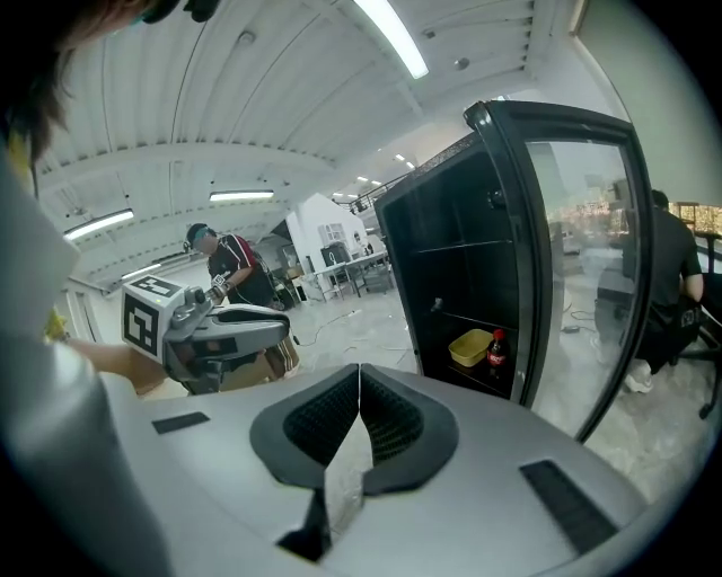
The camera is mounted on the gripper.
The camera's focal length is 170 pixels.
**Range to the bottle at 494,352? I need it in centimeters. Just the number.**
36

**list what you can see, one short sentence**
A black fridge with a yellow container and a dark bottle with a red cap and label, two grippers, people, tables, a chair and ceiling lights.

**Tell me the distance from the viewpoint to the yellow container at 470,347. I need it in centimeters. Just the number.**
49

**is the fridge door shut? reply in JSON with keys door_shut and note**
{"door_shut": false, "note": "The fridge door is swung open."}

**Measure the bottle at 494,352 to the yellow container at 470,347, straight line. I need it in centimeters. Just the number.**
14

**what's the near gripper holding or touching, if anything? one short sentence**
It doesn't appear to be holding any object; its black finger tips are closed against each other.

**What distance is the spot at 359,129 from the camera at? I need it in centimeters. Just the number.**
194

